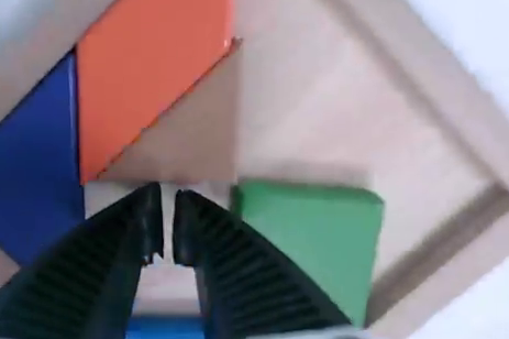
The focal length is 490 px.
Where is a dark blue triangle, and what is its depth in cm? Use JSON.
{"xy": [23, 177], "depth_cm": 12.3}
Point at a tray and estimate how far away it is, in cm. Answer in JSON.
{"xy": [396, 23], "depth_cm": 11.6}
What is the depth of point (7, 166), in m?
0.12
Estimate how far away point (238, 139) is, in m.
0.12
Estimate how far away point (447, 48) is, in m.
0.12
